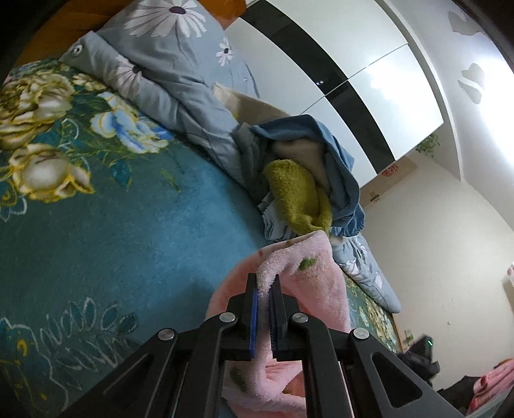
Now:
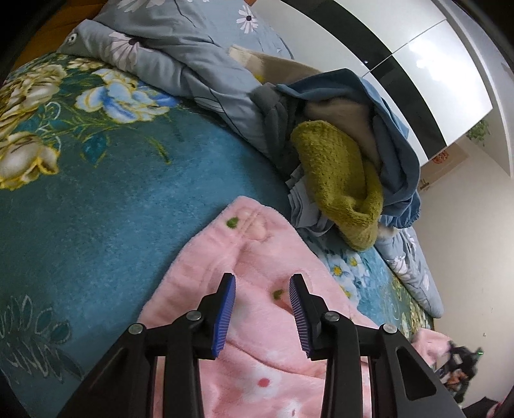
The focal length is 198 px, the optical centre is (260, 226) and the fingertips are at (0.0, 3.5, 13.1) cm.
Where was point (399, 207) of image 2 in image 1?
[345, 220]
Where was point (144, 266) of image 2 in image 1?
[182, 267]
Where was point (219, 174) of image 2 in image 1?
[213, 201]
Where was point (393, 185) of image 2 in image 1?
[339, 204]
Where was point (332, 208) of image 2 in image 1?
[296, 224]
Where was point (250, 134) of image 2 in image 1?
[230, 167]
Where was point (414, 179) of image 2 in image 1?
[355, 198]
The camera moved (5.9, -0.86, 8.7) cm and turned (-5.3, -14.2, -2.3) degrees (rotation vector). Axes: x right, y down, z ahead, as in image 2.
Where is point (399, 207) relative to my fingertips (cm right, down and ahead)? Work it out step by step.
In image 1: (345, 220)
Lens distortion: too large to triangulate
Estimated depth ≈ 23.9 cm
Right of the camera ≈ 20.6 cm
Down from the camera ≈ -2.8 cm
Offset = (right, down, depth) − fingertips = (20.6, -2.8, 23.9) − (0.0, 3.5, 13.1) = (20.6, -6.3, 10.8) cm
Would closing now pinch that exact spot? no
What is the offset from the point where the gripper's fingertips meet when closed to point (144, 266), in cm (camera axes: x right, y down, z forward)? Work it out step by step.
In image 1: (182, 267)
Lens distortion: too large to triangulate
Estimated depth ≈ 13.9 cm
Right of the camera ≈ -9.4 cm
Down from the camera ≈ 3.2 cm
Offset = (right, down, depth) − fingertips = (-9.4, 3.2, 13.9) − (0.0, 3.5, 13.1) = (-9.4, -0.3, 0.8) cm
Would closing now pinch that exact spot? no
